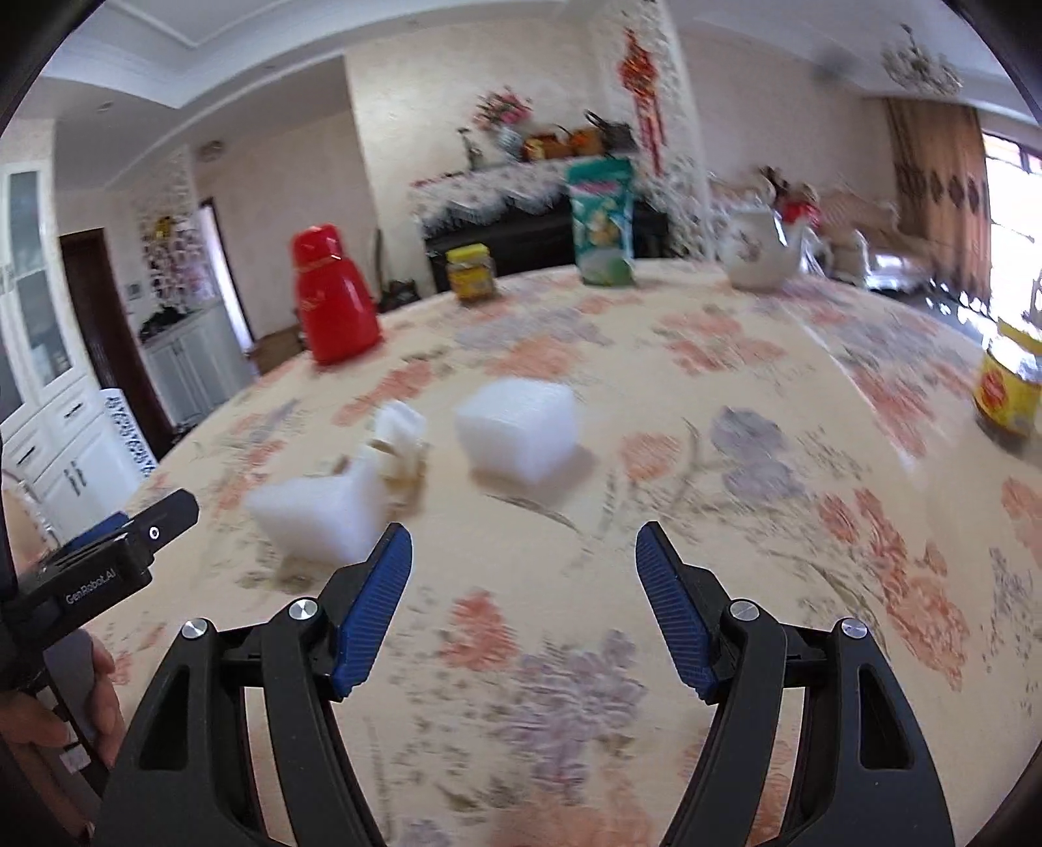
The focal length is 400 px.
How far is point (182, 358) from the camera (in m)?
2.302
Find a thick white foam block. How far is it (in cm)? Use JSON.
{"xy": [519, 427], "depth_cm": 25.3}
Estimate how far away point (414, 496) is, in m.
0.283
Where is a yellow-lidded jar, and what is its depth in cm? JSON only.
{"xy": [472, 269], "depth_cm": 71.4}
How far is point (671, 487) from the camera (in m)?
0.242
